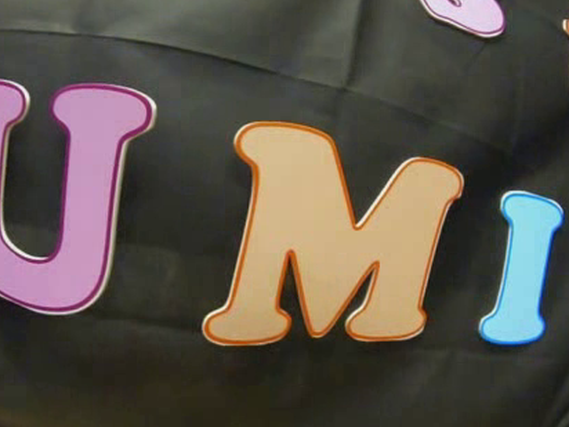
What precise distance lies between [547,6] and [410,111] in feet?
1.596

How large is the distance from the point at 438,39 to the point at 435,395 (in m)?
0.663

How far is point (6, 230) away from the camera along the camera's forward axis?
1.596ft

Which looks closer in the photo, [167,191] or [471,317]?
[167,191]

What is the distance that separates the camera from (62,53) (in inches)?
19.47

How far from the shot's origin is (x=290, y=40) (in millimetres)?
562

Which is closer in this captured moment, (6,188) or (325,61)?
(6,188)

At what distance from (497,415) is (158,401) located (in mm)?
625

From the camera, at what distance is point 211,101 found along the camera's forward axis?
53.8 cm

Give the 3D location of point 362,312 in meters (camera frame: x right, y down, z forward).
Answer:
(0.110, 0.156, 0.597)

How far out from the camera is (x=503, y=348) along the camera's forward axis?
26.62 inches

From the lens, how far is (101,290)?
1.650 ft

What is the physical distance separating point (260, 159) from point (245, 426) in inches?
17.42

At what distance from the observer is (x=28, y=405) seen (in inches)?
21.08

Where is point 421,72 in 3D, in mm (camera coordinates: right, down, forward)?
(204, -244, 612)

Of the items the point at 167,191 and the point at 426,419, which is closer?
the point at 167,191

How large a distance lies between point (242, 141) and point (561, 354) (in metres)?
0.739

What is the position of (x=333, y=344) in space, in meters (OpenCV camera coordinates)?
(0.071, 0.210, 0.597)

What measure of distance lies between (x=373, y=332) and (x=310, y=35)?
48.6 centimetres

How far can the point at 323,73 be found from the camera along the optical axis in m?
0.572

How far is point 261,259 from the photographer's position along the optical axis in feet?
1.791
